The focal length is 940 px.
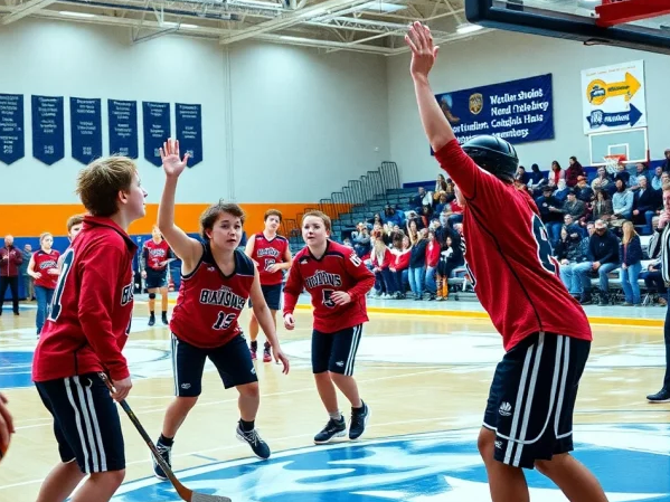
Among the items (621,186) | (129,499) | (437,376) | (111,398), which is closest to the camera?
(111,398)

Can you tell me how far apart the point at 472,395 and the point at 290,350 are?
4817mm

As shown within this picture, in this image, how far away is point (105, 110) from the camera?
2757 centimetres

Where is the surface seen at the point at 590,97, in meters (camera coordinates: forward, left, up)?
(26.97, -7.24, 4.36)

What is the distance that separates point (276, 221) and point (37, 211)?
1675cm

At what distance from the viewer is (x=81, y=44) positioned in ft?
89.1

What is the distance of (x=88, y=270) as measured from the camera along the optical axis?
3.93 meters

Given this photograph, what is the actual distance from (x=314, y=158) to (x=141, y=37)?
23.9ft

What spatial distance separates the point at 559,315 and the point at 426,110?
99 centimetres

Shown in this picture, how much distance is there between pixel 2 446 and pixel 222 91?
1108 inches

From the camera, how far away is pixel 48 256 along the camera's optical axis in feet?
49.3

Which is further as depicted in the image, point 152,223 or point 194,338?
point 152,223

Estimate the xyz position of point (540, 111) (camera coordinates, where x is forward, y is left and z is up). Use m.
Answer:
(28.40, -6.17, 4.20)

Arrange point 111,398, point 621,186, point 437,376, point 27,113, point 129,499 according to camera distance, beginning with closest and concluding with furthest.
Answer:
point 111,398
point 129,499
point 437,376
point 621,186
point 27,113

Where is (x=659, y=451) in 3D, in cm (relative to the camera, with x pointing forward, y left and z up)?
(631, -213, -132)

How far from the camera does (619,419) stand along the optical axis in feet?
24.7

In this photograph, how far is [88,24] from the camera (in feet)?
89.4

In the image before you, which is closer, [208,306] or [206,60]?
[208,306]

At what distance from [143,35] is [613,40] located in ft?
78.5

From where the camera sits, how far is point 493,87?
2978cm

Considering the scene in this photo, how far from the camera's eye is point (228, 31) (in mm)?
29037

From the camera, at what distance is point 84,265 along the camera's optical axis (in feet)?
13.0
